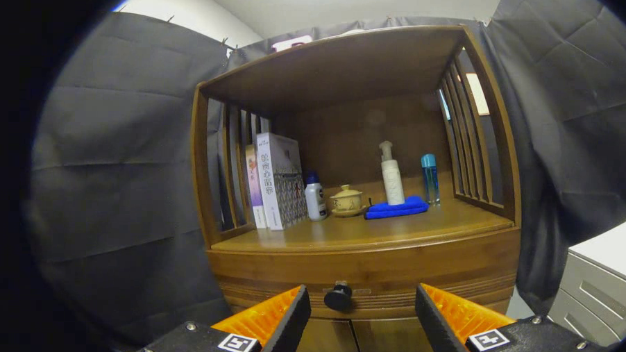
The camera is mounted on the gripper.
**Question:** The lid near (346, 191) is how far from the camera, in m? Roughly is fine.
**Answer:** About 0.54 m.

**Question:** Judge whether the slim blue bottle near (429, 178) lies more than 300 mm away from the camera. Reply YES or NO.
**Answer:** YES

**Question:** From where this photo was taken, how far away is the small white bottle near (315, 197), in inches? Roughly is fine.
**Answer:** Approximately 21 in.

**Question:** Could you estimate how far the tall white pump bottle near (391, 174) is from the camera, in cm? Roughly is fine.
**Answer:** Depth: 53 cm.

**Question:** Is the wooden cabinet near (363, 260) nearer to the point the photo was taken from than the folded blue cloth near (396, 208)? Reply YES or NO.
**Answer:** YES

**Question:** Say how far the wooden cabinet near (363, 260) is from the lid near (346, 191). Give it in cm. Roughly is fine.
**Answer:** Looks like 27 cm.

